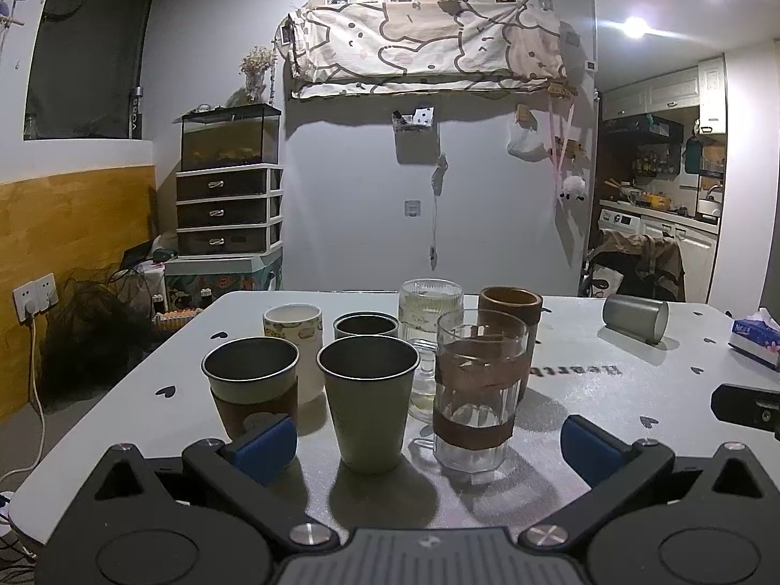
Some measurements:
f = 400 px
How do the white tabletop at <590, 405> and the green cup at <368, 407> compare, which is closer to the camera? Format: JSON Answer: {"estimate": "green cup"}
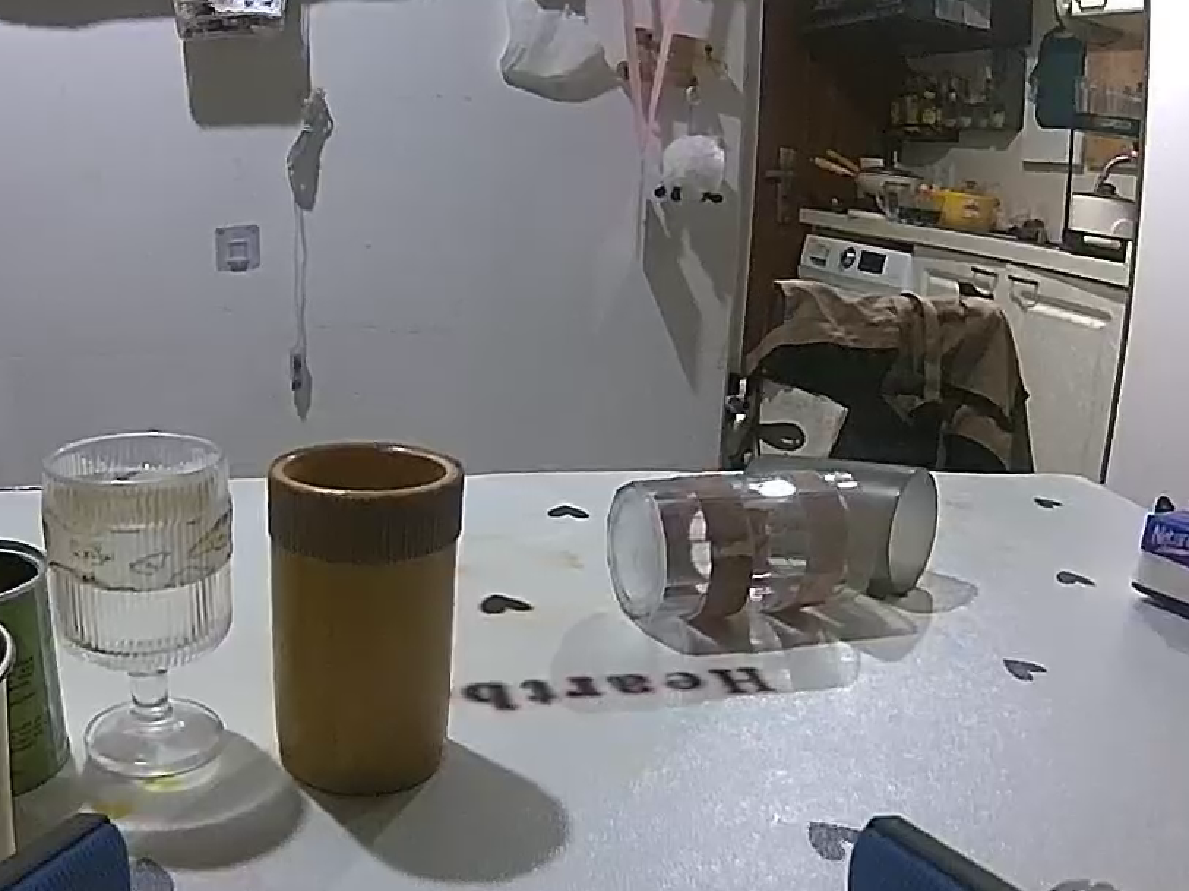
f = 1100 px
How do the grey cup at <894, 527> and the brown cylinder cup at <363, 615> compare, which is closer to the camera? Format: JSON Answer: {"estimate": "brown cylinder cup"}
